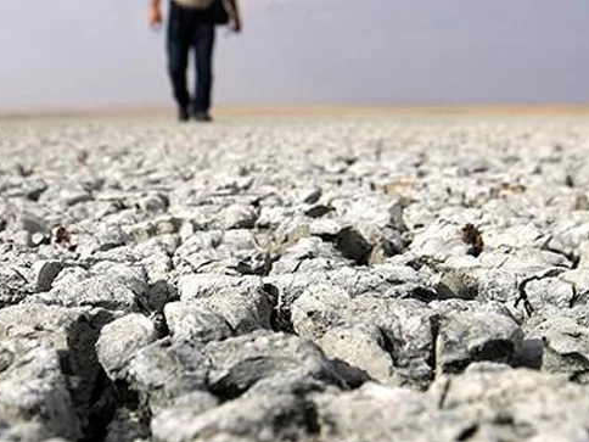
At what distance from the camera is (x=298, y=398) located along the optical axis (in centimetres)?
110

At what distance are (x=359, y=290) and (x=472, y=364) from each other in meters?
0.42

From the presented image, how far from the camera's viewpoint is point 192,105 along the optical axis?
7.72 meters

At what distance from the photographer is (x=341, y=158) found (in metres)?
4.40

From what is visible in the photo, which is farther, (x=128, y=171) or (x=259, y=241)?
(x=128, y=171)

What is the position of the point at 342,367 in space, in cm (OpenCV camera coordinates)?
(8, 24, 132)

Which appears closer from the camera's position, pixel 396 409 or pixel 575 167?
pixel 396 409

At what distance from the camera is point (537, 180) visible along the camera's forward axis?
11.2ft

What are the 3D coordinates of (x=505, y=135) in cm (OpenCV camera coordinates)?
(157, -63, 625)

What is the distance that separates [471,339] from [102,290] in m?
0.73

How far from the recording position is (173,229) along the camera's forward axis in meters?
2.44

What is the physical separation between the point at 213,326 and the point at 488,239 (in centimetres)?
105

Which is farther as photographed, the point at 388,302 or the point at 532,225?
the point at 532,225

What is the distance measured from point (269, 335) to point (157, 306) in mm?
419

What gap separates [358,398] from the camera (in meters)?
1.10

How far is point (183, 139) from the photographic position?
5.79 m

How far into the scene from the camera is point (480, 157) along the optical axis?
4.44m

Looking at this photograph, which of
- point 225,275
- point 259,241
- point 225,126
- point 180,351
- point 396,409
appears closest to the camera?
point 396,409

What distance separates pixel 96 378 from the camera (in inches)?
53.1

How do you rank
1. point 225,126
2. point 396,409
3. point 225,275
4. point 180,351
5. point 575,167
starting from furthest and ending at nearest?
point 225,126 > point 575,167 > point 225,275 > point 180,351 > point 396,409

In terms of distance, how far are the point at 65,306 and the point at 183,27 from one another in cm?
571

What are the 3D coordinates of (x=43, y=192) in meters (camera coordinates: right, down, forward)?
(-1.03, -0.11, 3.32)

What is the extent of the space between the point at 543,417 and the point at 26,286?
3.76ft
